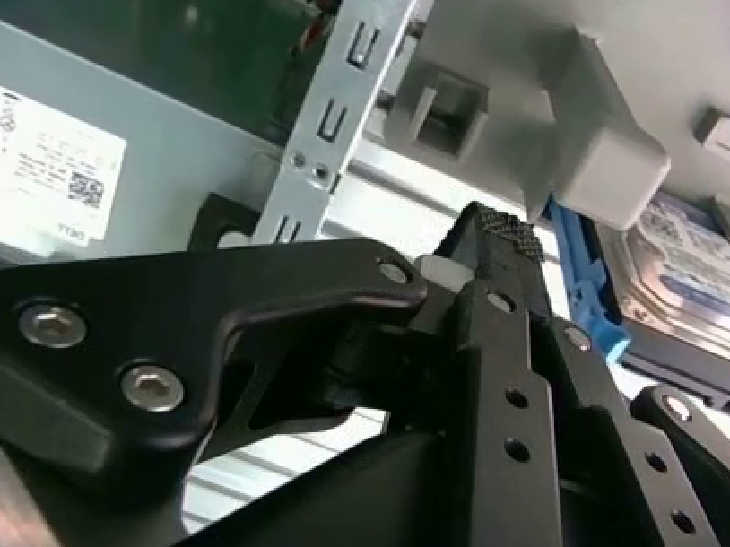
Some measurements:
Of the disk at pixel [703, 282] and the spot at pixel [146, 142], nearest the camera position is the spot at pixel [146, 142].
The spot at pixel [698, 456] appears at a camera distance of 0.103 meters.
Going straight from the disk at pixel [703, 282] to the spot at pixel [535, 122] covers 0.121 meters.
The spot at pixel [311, 104] sits 0.191 meters from the camera.
Ranking the spot at pixel [565, 243] and the spot at pixel [535, 122] by depth, the farther comes out as the spot at pixel [535, 122].
